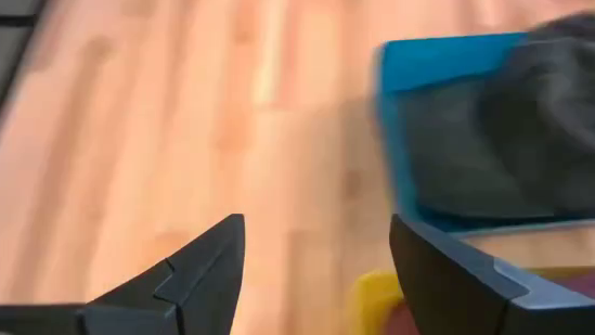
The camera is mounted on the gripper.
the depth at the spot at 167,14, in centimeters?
43.6 cm
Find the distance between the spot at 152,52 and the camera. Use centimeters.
41.3 cm
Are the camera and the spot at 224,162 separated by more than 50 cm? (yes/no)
No
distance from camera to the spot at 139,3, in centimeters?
44.3 cm
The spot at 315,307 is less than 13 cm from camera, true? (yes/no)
No
